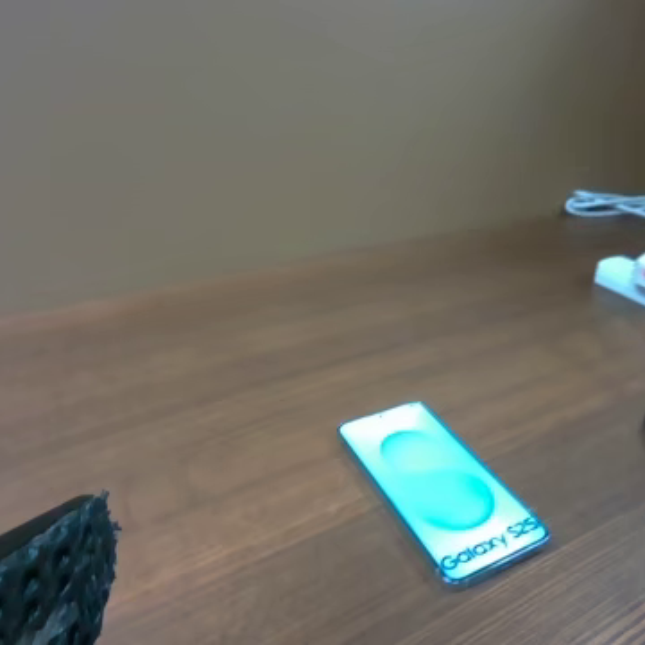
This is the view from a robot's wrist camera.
gripper advance needed to reach the phone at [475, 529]: 17.3 cm
lateral correction for the phone: right
